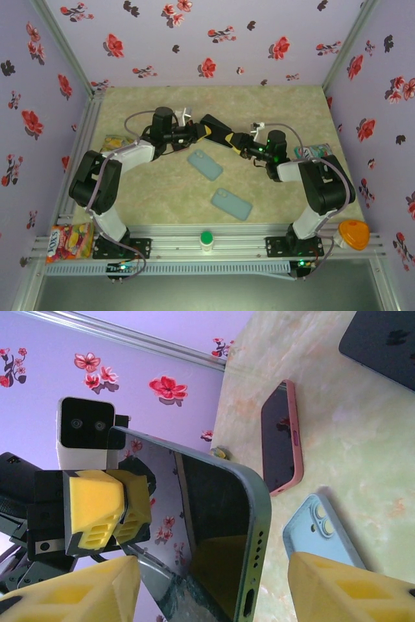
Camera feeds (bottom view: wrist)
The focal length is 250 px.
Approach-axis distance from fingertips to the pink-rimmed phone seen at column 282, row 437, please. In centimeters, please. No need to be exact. 24
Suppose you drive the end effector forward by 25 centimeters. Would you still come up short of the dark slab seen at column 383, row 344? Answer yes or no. No
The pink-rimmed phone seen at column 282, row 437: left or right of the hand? right
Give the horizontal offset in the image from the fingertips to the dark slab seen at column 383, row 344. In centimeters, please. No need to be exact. right: 14
